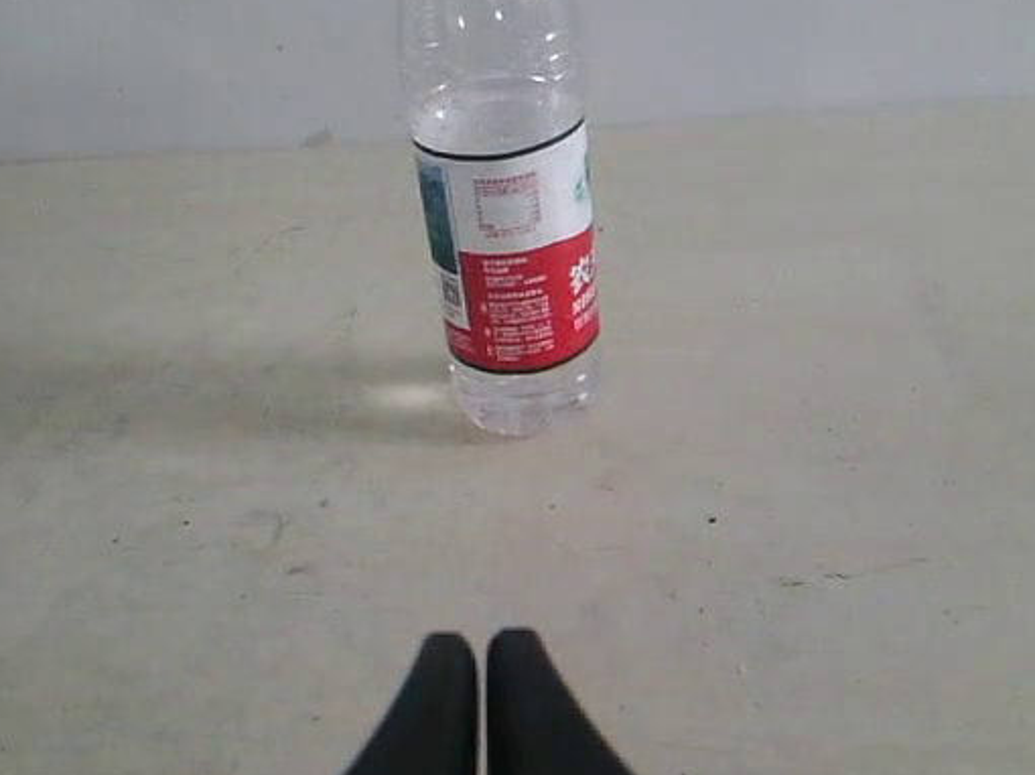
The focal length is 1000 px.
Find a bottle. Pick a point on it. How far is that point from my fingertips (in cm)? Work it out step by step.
Where the fingertips would meet: at (496, 713), depth ≈ 12.0 cm
Bottle: at (494, 84), depth ≈ 33.7 cm
Forward = object depth - fingertip depth = 33.7 - 12.0 = 21.7 cm
Right of the fingertips ≈ 0.2 cm
Down from the fingertips ≈ -15.1 cm
Total distance = sqrt(forward^2 + right^2 + down^2) = sqrt(21.7^2 + 0.2^2 + (-15.1)^2) = 26.4 cm
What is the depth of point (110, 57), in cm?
67.5
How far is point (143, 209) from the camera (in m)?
0.640
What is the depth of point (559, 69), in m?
0.346
